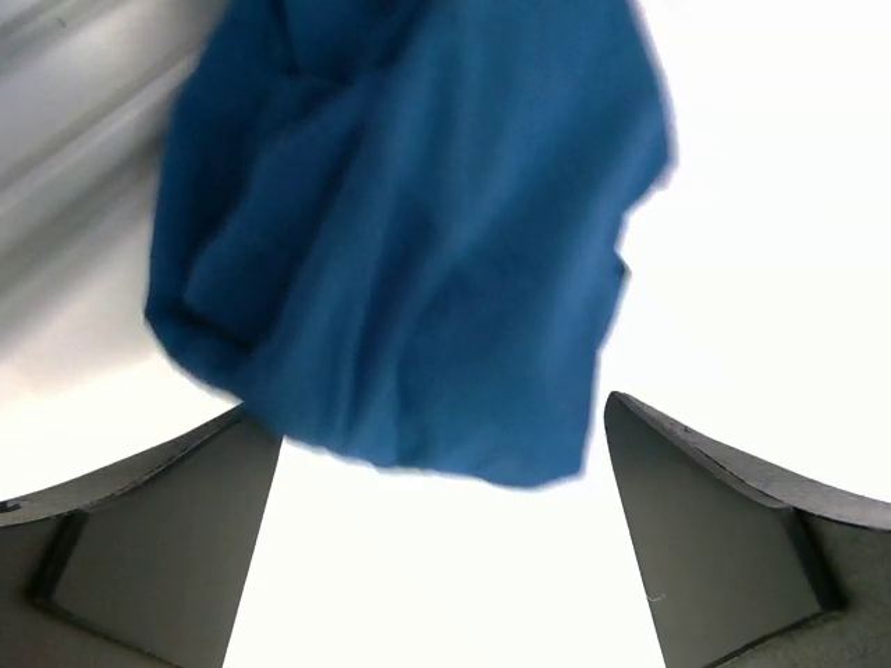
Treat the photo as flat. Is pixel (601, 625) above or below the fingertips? Below.
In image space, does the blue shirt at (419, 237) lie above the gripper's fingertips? Yes.
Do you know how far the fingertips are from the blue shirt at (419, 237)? 4.8 cm.
